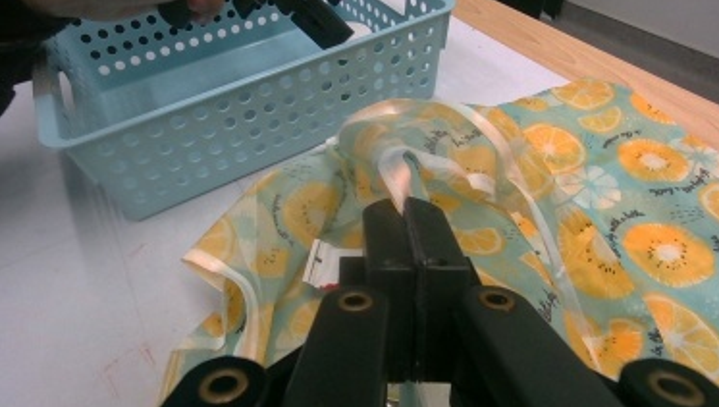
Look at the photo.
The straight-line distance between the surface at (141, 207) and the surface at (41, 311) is 9 centimeters.
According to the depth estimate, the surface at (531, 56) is 44 centimeters from the camera.
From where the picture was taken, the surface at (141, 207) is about 30 centimeters away.
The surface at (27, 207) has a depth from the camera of 32 centimeters.
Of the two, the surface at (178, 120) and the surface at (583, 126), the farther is the surface at (583, 126).
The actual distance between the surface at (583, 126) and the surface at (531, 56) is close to 15 centimeters.
